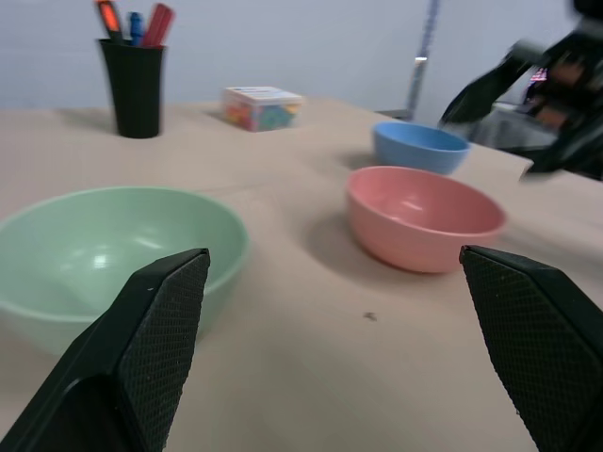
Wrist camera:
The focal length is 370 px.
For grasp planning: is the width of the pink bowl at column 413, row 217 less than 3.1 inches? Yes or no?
no
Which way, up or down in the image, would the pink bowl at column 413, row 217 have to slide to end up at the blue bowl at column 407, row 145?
up
